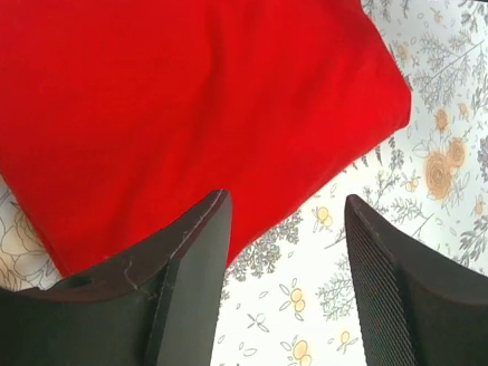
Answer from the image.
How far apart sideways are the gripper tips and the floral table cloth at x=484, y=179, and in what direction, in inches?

8.3 inches to the right

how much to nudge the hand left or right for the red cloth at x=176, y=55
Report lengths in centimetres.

6.0 centimetres to the left

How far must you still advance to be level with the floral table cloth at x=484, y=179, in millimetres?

195 millimetres

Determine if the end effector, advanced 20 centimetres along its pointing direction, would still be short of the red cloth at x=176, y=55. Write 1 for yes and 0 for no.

0

